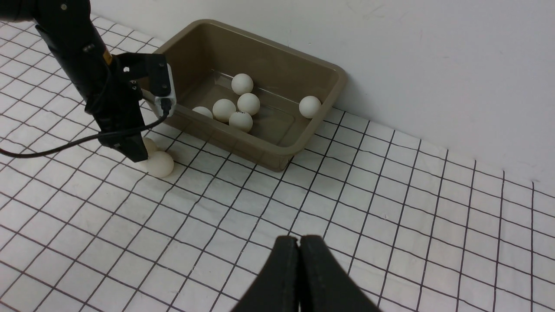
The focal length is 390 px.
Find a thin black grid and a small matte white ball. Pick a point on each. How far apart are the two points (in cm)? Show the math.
Thin black grid: pixel (112, 25), depth ≈ 84.4 cm
Small matte white ball: pixel (241, 82), depth ≈ 71.0 cm
Difference in the image plane ≈ 32.6 cm
Depth difference = 84.4 - 71.0 = 13.4 cm
Total distance = √(difference in the image plane² + depth difference²) = √(32.6² + 13.4²) = 35.2 cm
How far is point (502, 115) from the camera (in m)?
0.60
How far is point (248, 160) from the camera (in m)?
0.64
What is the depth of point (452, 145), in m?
0.68
